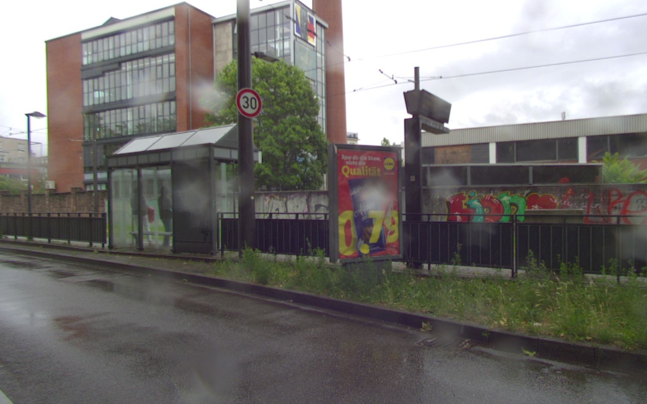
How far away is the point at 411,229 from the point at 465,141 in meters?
16.7

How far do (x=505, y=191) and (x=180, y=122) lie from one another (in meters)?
29.9

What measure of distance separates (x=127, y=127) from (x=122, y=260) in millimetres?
34010

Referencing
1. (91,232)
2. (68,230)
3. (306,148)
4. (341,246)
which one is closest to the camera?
(341,246)

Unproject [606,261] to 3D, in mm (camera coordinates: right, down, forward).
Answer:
(4120, 847, 6371)

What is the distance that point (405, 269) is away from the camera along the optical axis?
7.91m

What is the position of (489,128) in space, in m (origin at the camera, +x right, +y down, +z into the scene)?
(8.44, -3.63, 22.59)

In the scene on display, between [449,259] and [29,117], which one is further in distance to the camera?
[29,117]

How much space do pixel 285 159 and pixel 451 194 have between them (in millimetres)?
20742

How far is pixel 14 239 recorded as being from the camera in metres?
17.1

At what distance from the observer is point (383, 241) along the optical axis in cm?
744

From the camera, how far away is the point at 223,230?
408 inches

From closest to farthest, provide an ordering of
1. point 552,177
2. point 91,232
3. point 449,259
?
point 449,259 → point 91,232 → point 552,177

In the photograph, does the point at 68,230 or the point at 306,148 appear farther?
the point at 306,148

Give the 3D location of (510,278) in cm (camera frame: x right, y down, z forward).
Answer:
(291, 115, 687)

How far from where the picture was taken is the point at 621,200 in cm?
1501

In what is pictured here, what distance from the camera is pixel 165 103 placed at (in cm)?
4170

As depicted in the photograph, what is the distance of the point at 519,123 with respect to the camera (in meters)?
21.8

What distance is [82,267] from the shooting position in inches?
474

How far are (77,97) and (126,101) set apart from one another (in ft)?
25.0

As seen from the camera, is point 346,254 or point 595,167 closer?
point 346,254

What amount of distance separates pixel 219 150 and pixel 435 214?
5577mm

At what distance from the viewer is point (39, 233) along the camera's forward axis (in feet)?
51.7
